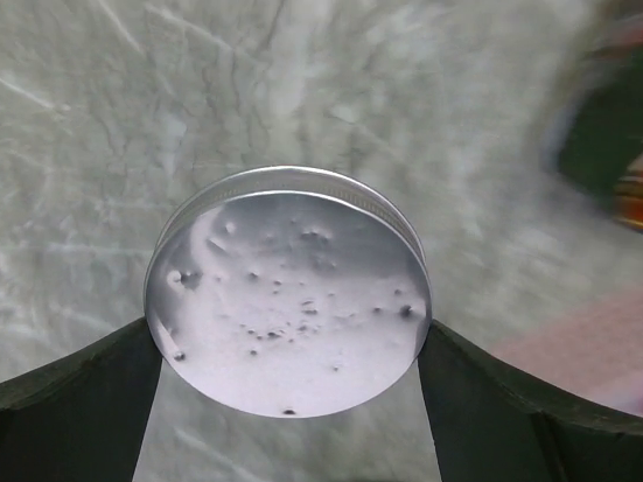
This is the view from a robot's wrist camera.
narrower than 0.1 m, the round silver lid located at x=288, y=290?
yes
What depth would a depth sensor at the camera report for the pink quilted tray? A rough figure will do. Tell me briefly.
The depth is 0.25 m.
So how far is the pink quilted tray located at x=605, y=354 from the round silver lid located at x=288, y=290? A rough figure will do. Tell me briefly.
Around 0.21 m.
